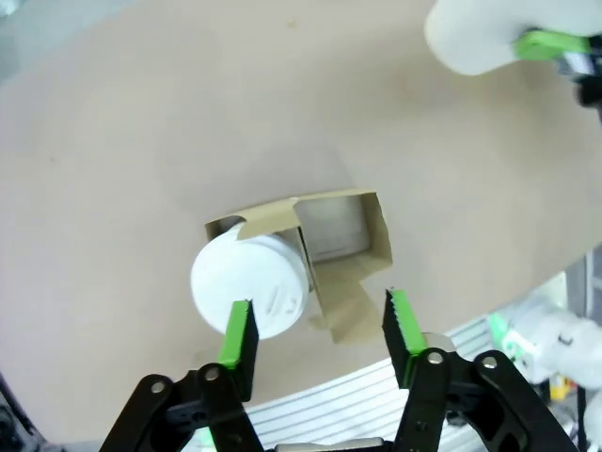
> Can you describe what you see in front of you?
I'm looking down at a beige surface with a brown cardboard holder on it and a round white object at its left side. My two black gripper fingers with green pads reach in from the bottom. Another green-tipped gripper is near a white object at the top right, and there are white slats and some clutter at the lower right.
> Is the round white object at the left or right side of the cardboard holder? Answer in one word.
Left
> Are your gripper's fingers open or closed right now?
They are open, with a wide gap between them.
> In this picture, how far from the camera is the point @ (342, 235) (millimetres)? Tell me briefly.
Looks like 428mm.
